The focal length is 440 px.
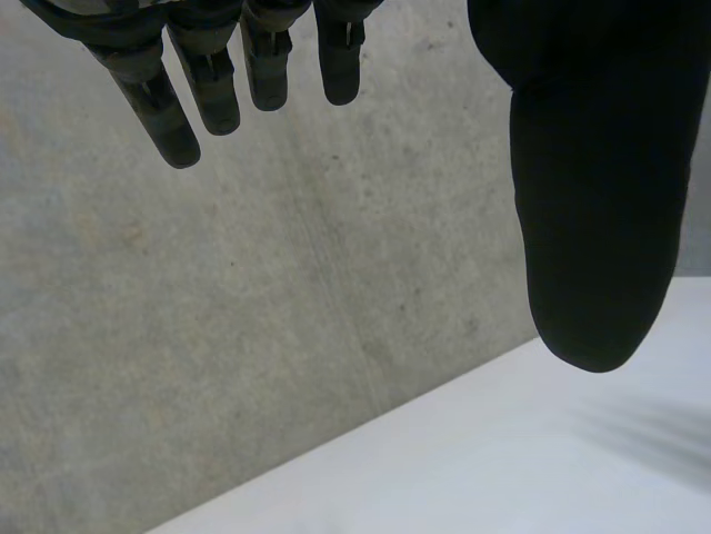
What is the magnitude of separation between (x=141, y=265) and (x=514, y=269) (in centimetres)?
62.7

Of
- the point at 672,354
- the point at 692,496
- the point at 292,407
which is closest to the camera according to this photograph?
the point at 692,496

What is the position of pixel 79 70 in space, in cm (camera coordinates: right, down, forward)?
(-38.7, -27.9, 60.3)

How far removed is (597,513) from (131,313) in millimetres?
600

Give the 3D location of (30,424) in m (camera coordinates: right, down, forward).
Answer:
(-0.438, 0.206, 0.580)

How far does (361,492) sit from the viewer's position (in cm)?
53.0

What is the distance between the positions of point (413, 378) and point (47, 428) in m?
0.540

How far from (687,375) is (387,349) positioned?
40.3 centimetres

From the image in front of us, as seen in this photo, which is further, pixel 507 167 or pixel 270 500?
pixel 507 167

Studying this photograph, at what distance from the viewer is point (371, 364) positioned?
0.720 meters

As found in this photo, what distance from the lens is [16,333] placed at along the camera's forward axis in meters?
0.576

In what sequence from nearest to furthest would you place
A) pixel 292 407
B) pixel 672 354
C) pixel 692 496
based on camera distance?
pixel 692 496, pixel 672 354, pixel 292 407

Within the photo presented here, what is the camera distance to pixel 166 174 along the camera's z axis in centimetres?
63.2

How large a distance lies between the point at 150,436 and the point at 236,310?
214 mm

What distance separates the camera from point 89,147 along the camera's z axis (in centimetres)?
60.5

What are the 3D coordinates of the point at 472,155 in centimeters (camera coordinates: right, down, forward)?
(20.8, -20.7, 78.1)

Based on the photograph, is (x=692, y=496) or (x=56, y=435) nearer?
(x=692, y=496)

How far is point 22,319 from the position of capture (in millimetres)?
579

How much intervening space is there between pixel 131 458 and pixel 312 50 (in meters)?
0.675

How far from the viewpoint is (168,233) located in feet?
2.075

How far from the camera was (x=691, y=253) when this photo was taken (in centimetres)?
92.6

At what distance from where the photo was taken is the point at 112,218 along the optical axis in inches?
24.07
